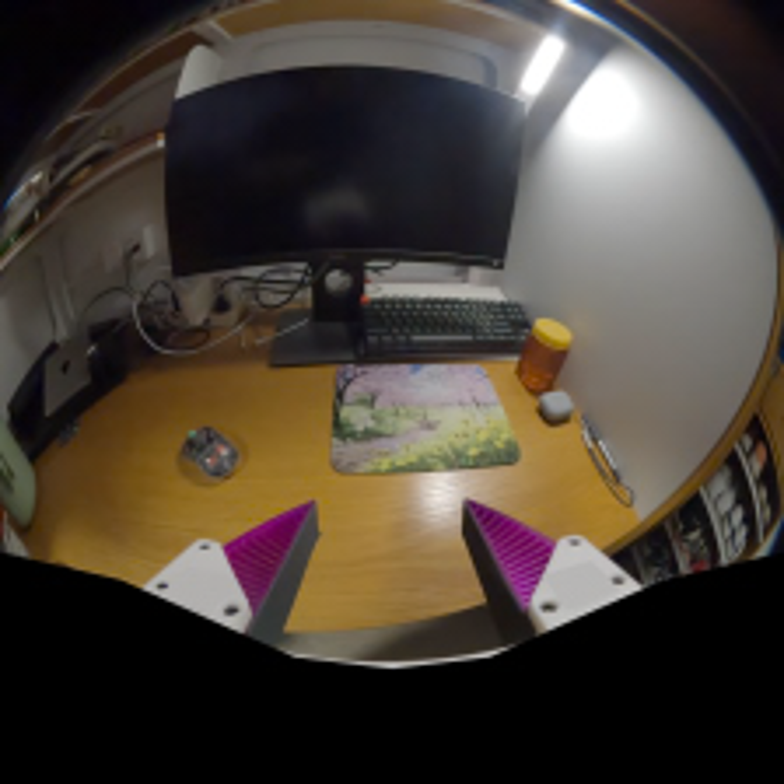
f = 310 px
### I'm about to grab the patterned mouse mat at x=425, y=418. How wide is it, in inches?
My estimate is 10.6 in.

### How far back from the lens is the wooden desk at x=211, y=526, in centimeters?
Roughly 29.0 cm.

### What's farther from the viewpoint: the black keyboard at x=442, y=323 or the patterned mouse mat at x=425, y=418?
The black keyboard, it's more distant.

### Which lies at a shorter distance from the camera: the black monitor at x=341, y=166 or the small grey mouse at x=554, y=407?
The black monitor is in front.

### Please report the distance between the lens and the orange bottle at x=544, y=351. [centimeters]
It's roughly 47.4 cm from the lens.

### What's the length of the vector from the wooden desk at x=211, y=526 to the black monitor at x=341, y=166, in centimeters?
I get 49.2 cm.

